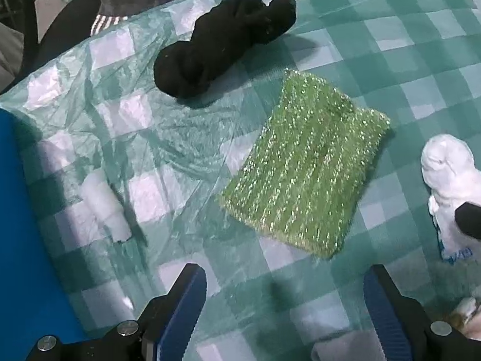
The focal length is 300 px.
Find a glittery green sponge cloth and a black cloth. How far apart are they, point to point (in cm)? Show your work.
Glittery green sponge cloth: at (297, 188), depth ≈ 17.7 cm
Black cloth: at (186, 67), depth ≈ 16.1 cm
Gap across the image ≈ 9.8 cm
Depth gap = 17.7 - 16.1 = 1.6 cm
Total distance = √(gap across the image² + depth gap²) = √(9.8² + 1.6²) = 9.9 cm
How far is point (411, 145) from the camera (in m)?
0.202
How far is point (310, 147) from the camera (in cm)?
17.9
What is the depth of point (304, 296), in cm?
18.7
